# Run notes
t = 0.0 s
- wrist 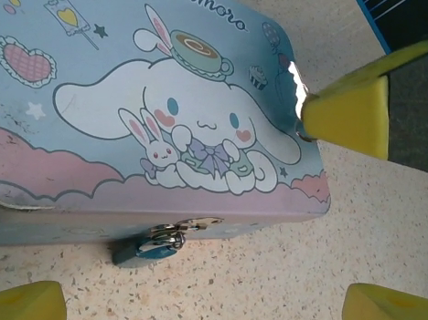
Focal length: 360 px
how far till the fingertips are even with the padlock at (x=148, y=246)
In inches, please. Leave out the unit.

2.6

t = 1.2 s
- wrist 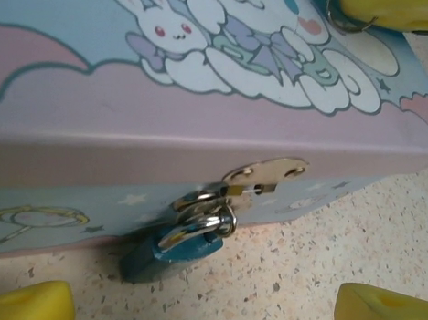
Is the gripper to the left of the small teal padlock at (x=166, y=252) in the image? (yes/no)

no

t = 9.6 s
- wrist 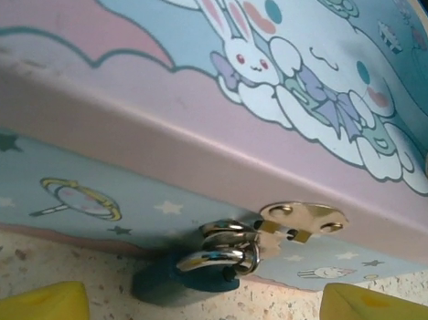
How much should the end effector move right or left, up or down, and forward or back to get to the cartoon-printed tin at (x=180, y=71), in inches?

left by 0.2, then up by 2.4, then back by 0.2

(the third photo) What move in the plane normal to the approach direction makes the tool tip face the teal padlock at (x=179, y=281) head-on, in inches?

left by 0.3, then up by 0.1

